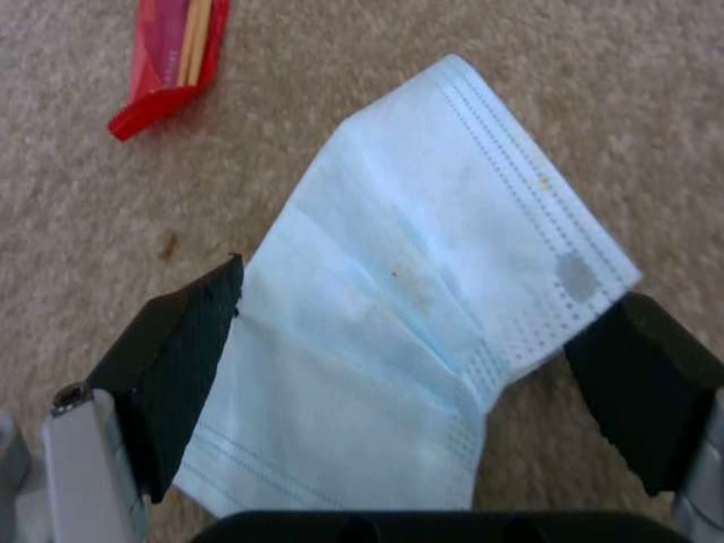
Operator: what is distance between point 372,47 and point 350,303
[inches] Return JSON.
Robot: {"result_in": 4.4}
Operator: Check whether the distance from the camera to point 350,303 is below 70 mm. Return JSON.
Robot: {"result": false}
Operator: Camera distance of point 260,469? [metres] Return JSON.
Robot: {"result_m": 0.130}
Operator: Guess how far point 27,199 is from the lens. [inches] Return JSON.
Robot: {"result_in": 8.2}
